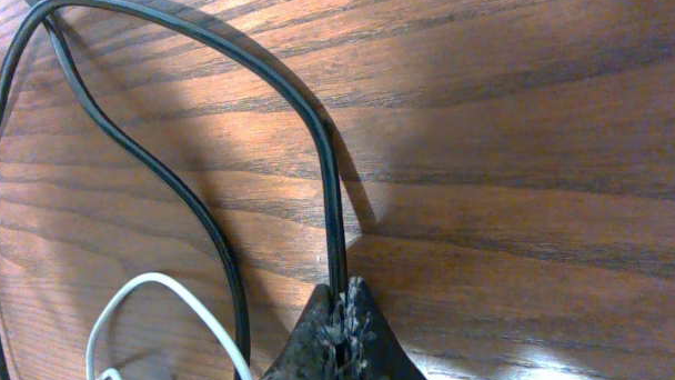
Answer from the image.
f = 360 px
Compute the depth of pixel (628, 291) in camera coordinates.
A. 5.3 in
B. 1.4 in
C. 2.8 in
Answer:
C. 2.8 in
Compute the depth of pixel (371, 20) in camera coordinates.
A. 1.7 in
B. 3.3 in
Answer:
B. 3.3 in
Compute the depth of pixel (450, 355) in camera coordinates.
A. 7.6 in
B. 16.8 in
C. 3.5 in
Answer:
C. 3.5 in
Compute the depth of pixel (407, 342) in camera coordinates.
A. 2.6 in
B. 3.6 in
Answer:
B. 3.6 in
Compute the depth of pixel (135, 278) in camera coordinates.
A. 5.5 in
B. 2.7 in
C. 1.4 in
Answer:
A. 5.5 in
